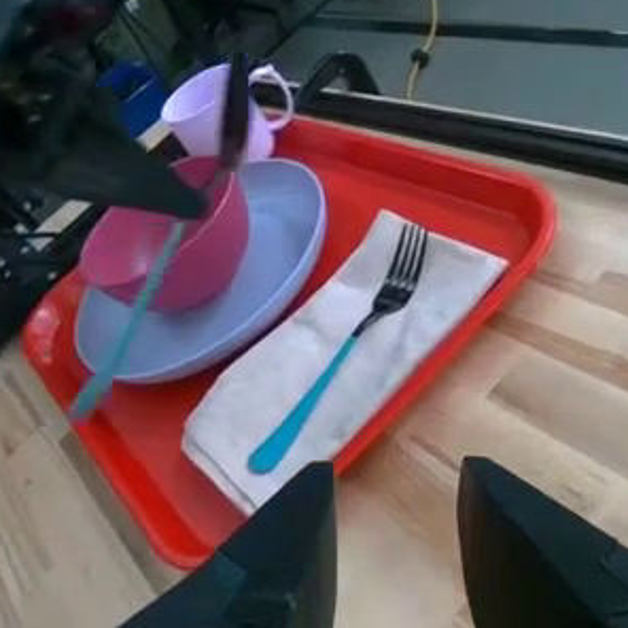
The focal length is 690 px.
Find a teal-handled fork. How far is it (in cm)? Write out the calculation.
Location: (408, 259)
Opposite edges: (267, 471), (425, 234)
Apparent span = sqrt((425 - 267)^2 + (471 - 234)^2) = 285 px
Physical span ≈ 20.1 cm
Distance = focal length * physical span / apparent span = 690 * 20.1 / 285 = 48.7 cm
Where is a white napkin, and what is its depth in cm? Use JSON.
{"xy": [253, 397], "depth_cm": 48.0}
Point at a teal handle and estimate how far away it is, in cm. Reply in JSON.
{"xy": [266, 455], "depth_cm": 44.6}
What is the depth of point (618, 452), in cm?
35.6
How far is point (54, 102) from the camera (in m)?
0.292
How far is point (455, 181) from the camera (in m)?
0.528
